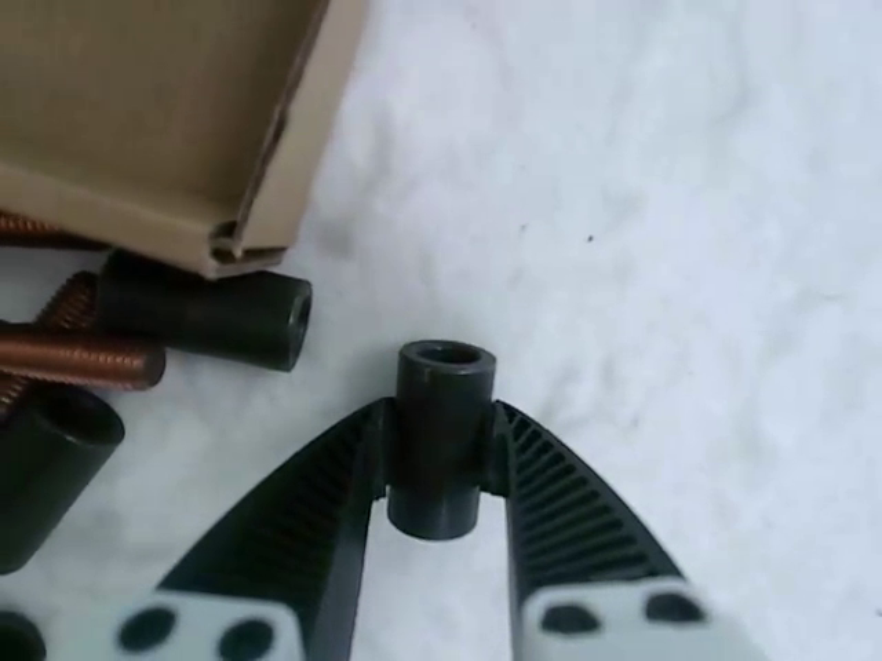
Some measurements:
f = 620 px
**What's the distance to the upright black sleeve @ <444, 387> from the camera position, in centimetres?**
11.1 centimetres

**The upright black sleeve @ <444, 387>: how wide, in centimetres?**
1.7 centimetres

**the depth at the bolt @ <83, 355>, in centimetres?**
10.7 centimetres

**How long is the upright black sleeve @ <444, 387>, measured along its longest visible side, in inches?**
1.5 inches

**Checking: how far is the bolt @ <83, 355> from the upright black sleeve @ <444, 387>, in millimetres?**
62 millimetres

